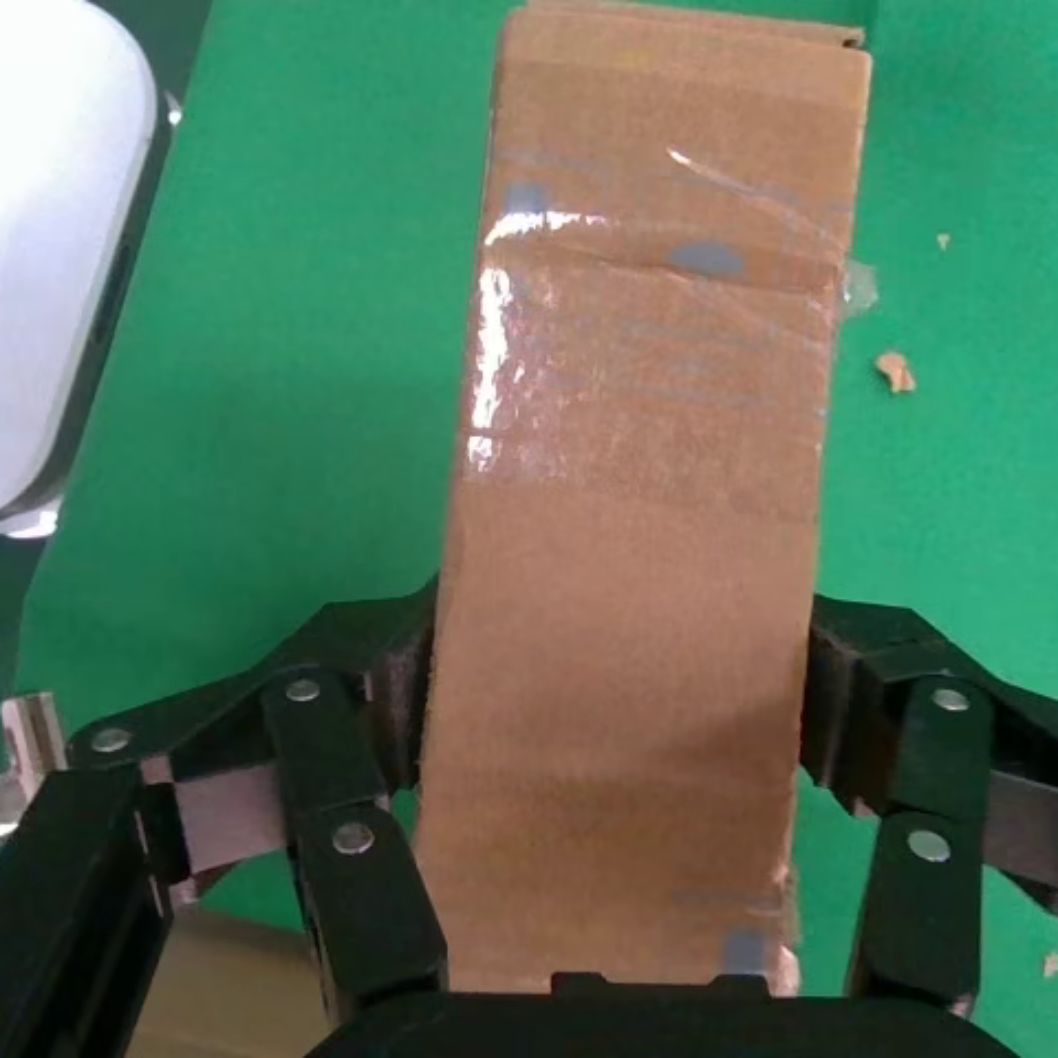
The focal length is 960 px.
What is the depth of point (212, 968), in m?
0.347
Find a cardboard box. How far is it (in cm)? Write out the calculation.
Pixel: (675, 115)
Edges: (453, 489), (815, 519)
Span in pixels = sqrt((815 - 453)^2 + (519 - 489)^2) = 363 px
Actual span ≈ 4.8 cm
Distance = focal length * actual span / span in pixels = 960 * 4.8 / 363 = 12.7 cm
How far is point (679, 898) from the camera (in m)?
0.128
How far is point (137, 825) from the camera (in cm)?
9.9
